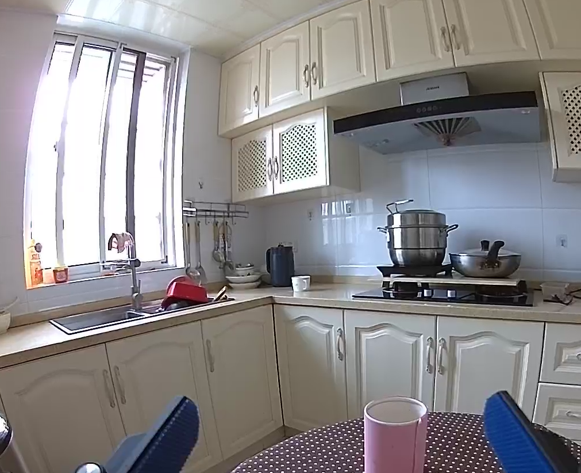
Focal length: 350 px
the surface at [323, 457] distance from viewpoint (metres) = 0.5
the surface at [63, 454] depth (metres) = 0.8
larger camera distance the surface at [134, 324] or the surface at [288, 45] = surface at [288, 45]
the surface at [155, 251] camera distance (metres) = 2.0
